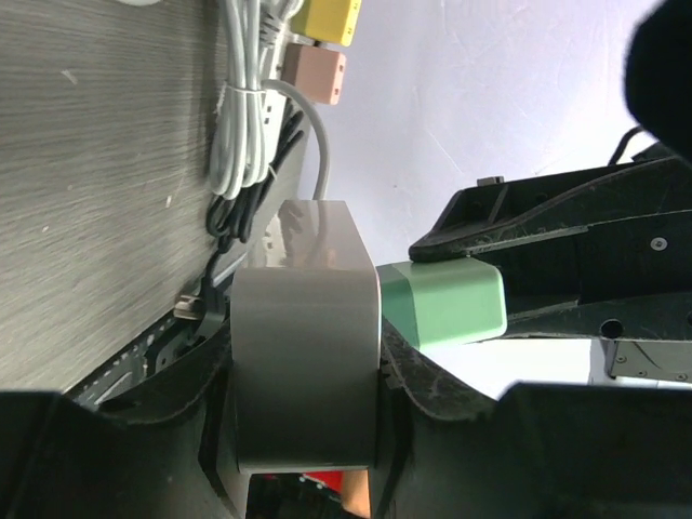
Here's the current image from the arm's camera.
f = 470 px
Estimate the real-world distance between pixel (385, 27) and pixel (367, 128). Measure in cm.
about 12.6 centimeters
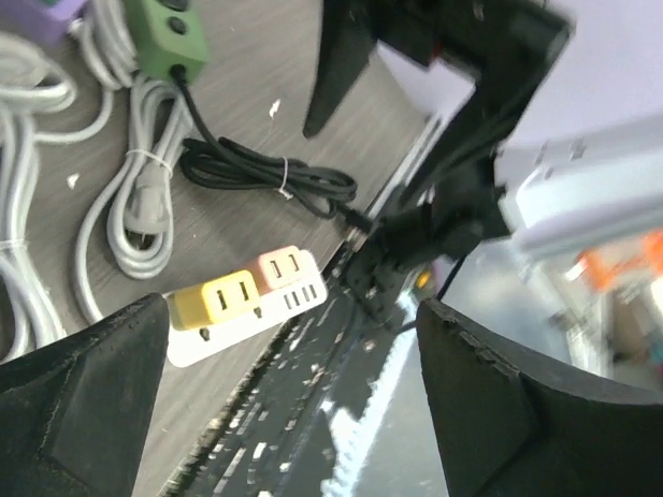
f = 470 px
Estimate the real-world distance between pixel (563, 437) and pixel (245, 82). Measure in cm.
about 45.5 centimeters
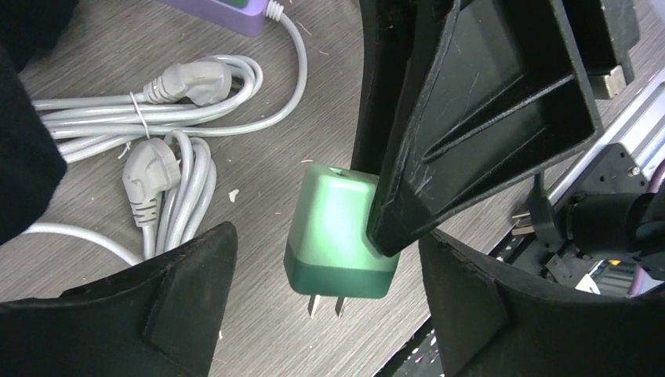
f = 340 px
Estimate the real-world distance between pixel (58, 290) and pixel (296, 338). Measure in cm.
about 17.2 centimeters
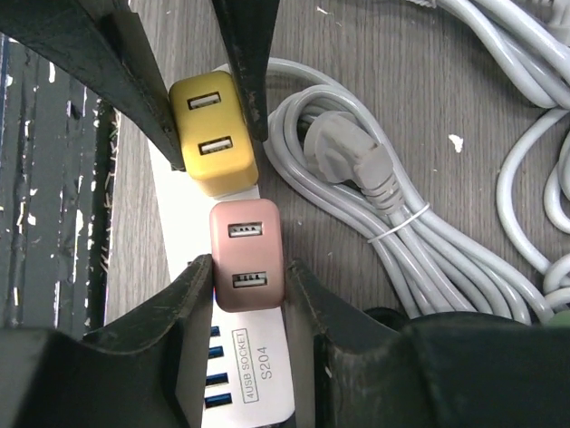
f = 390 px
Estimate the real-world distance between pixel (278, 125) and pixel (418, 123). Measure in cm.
about 7.7 centimeters
